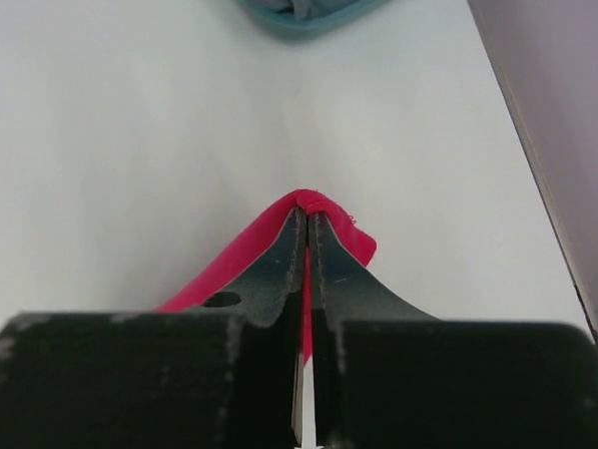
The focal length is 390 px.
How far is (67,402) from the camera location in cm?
3.9

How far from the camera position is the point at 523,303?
463mm

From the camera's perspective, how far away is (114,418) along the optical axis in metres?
0.038

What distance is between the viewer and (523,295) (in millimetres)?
464

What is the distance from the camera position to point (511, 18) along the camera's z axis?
1.479 feet
